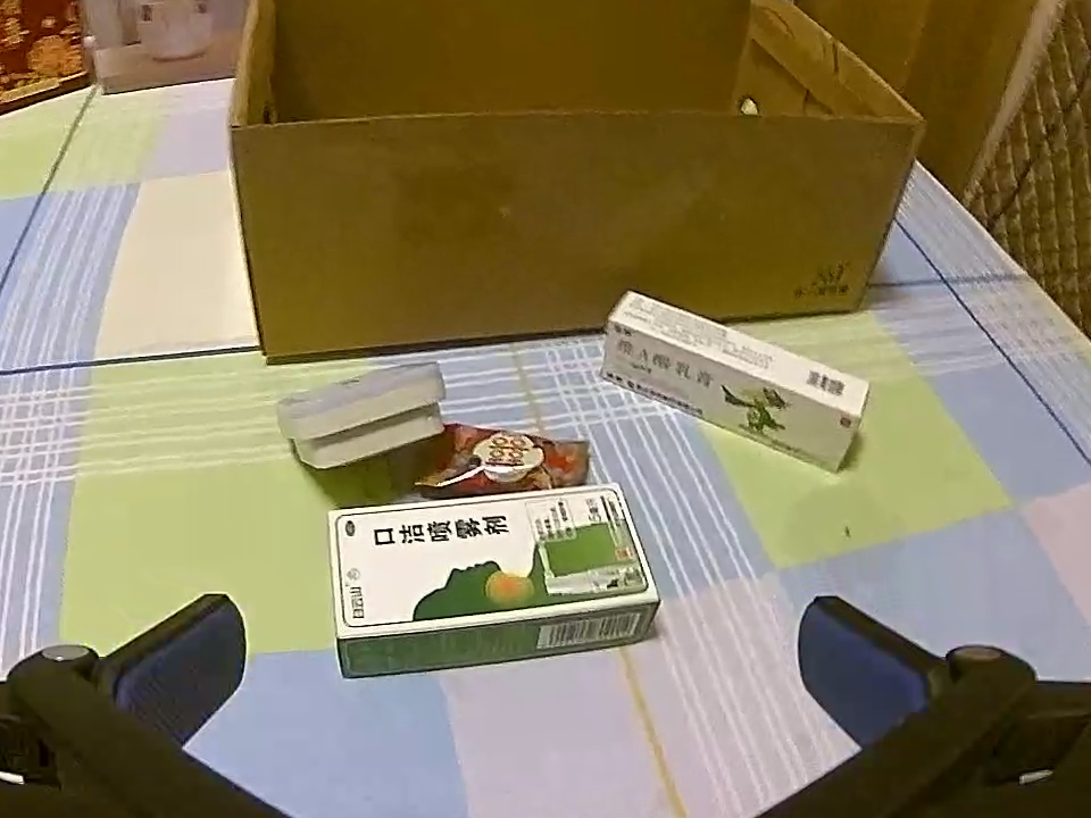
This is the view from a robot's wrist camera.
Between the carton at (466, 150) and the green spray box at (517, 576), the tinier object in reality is the green spray box.
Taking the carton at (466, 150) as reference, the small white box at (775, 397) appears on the right side in the photo.
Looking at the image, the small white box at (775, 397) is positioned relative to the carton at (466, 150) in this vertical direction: down.
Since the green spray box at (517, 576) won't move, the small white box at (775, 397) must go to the left in the image to meet it.
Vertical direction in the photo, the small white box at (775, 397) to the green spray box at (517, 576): down.
